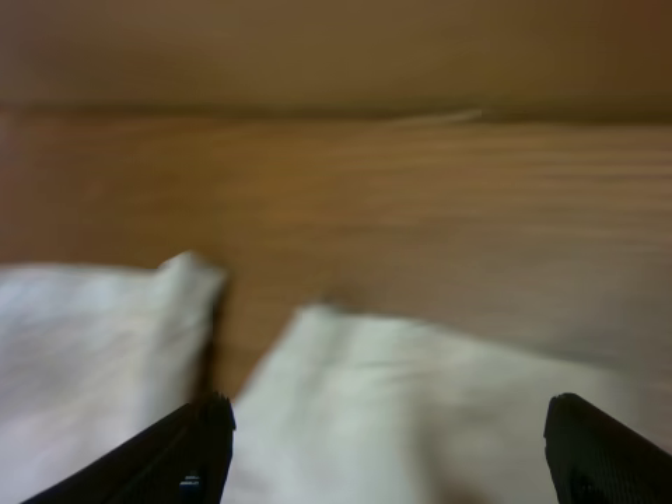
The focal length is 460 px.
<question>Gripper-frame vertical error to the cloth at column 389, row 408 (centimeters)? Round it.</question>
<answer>down 10 cm</answer>
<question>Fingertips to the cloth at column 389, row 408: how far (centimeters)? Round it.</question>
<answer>15 cm</answer>
